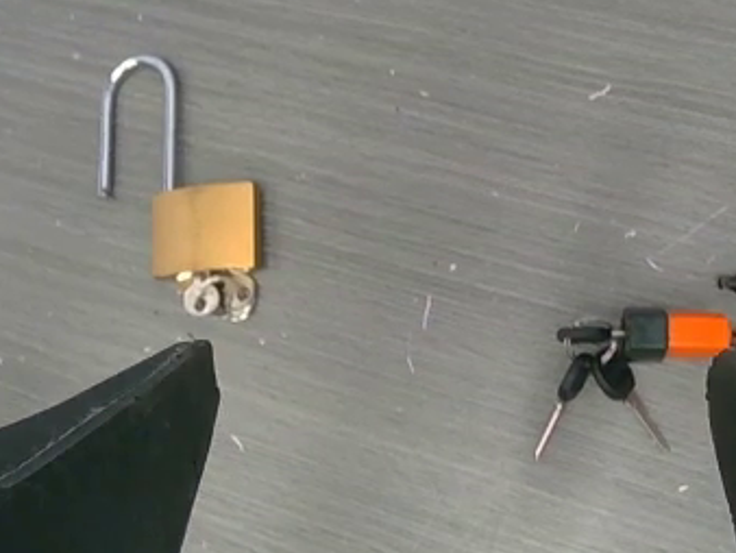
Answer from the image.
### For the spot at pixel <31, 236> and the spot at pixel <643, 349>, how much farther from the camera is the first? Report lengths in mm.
145 millimeters

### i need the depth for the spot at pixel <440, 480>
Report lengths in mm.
402 millimeters

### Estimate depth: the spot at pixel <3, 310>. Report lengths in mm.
485 millimeters

